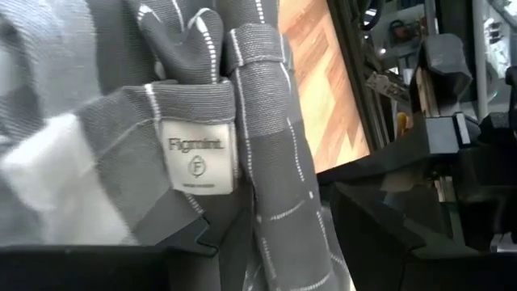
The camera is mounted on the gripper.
How much jaw opening does the white label require, in centimetres? 2.6 cm
Tell me the distance from the viewpoint to the grey cloth at <98, 47>. (Unit: centimetres) 8.4 cm
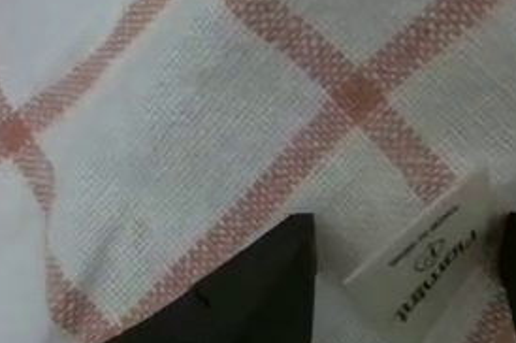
Tell me the distance from the viewpoint to the small sewn label. (Unit: centimetres) 10.6 cm
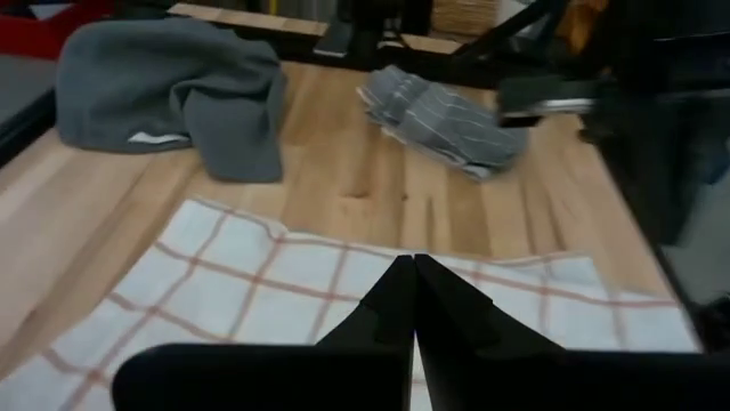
Tell me the distance from the viewpoint to the cloth at <168, 86>. (Unit: centimetres) 44.9 cm
